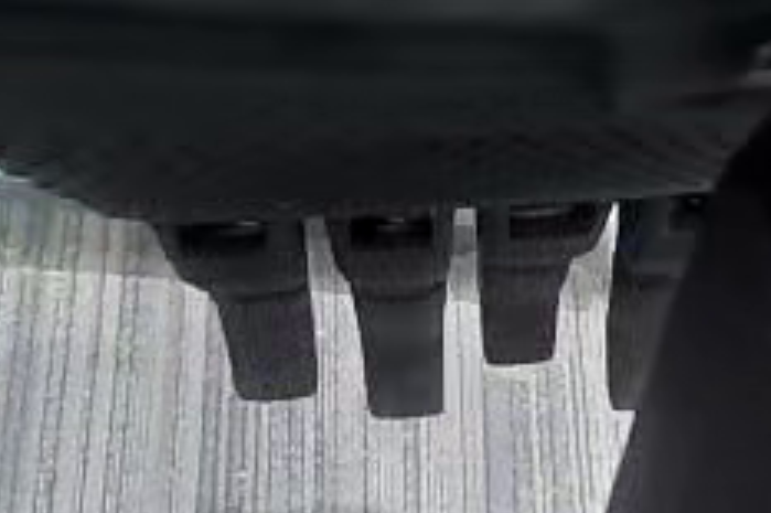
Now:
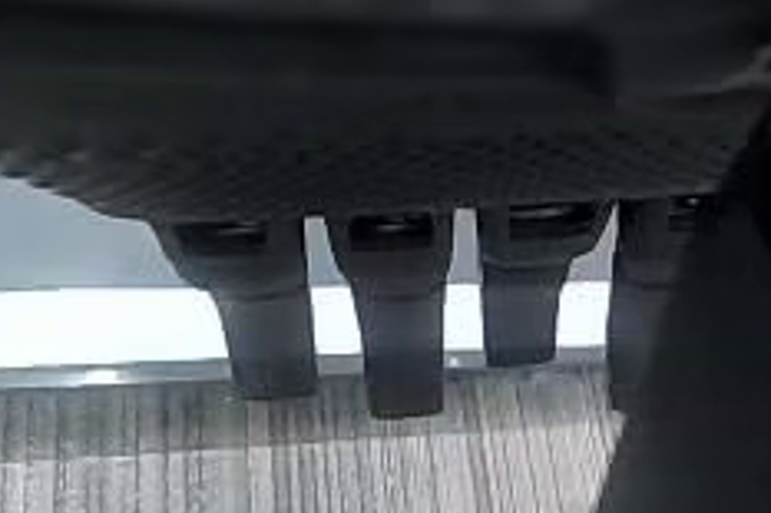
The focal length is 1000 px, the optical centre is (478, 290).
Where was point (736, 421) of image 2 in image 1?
on the gripper
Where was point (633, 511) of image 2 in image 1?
on the gripper
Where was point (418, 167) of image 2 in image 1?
on the gripper
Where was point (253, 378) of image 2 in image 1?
on the gripper
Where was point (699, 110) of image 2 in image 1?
on the gripper
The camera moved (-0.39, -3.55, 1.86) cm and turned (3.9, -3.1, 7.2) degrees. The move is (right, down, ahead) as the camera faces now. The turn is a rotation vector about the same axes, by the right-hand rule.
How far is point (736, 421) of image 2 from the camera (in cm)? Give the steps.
Same point in image 1: it moves with the camera, so can't triangulate
Depth ≈ 6.9 cm
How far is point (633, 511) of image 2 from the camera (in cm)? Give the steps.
Same point in image 1: it moves with the camera, so can't triangulate
Depth ≈ 8.0 cm
